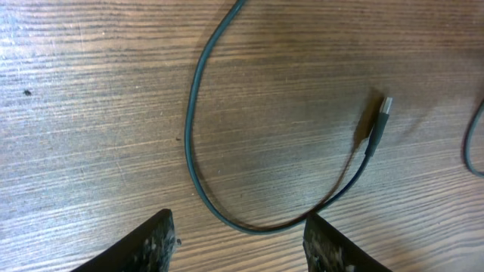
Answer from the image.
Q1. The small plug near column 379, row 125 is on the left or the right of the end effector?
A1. Right.

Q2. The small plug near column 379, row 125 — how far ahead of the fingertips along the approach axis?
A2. 0.111 m.

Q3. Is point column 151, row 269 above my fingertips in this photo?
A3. No.

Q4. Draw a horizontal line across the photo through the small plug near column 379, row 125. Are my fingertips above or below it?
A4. Below.

